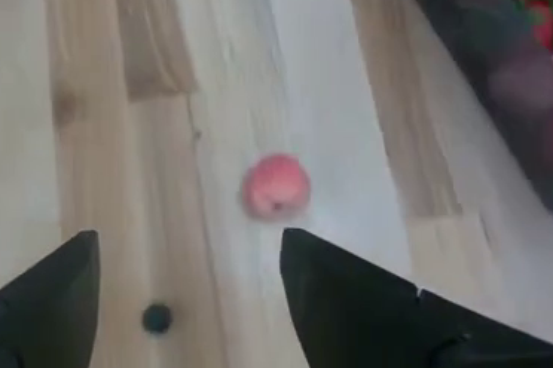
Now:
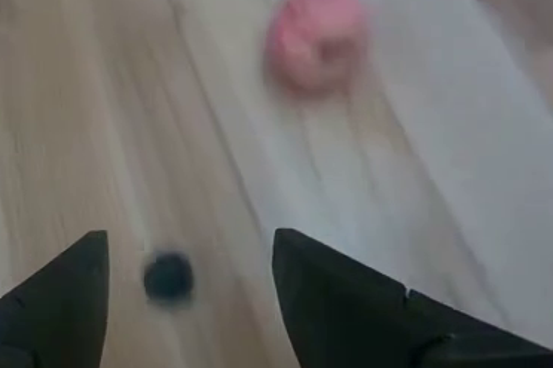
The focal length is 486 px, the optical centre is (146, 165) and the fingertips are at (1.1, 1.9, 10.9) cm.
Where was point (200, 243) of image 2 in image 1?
[181, 297]
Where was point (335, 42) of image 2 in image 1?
[283, 201]
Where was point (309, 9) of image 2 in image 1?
[273, 177]
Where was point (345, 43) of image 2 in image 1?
[289, 203]
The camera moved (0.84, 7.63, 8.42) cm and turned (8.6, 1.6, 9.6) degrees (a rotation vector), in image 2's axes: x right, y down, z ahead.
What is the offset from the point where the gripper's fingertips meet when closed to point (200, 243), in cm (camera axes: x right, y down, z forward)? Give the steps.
In image 1: (181, 297)
Lens distortion: small
Corrected for the turn = (181, 297) rotated by (-8.6, -1.6, -9.6) degrees = (198, 371)
Parallax in y = 371 − 243 = 128 px
Pixels from centre = 371 − 165 = 206 px
Depth = (focal length × move down − pixels from centre × move ahead) / parallax = (486 × 7.63 − 206 × 8.42) / 128 = (3708.18 − 1734.52) / 128 = 1973.66 / 128 = 15.4 cm
Right of the camera = (x − centre x) × depth / focal length = (200 − 146) × 15.4 / 486 = 1.7 cm
Down from the camera = (y − centre y) × depth / focal length = (243 − 165) × 15.4 / 486 = 2.5 cm
From the fingertips = (right, down, depth) − fingertips = (1.7, 2.5, 15.4) − (1.1, 1.9, 10.9) = (0.6, 0.6, 4.5) cm
If I closed now, would that point be between the fingertips? no
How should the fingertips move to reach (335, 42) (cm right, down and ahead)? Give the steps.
In image 1: (283, 201)
Lens distortion: small
Corrected for the turn = (283, 201) rotated by (-8.6, -1.6, -9.6) degrees = (281, 252)
Parallax in y = 252 − 42 = 210 px
Pixels from centre = 252 − 165 = 87 px
Depth = (focal length × move down − pixels from centre × move ahead) / parallax = (486 × 7.63 − 87 × 8.42) / 210 = (3708.18 − 732.54) / 210 = 2975.64 / 210 = 14.2 cm
Right of the camera = (x − centre x) × depth / focal length = (335 − 146) × 14.2 / 486 = 5.5 cm
Down from the camera = (y − centre y) × depth / focal length = (42 − 165) × 14.2 / 486 = -3.6 cm
From the fingertips = (right, down, depth) − fingertips = (5.5, -3.6, 14.2) − (1.1, 1.9, 10.9) = (4.4, -5.5, 3.3) cm
If I closed now, would that point be between the fingertips? no
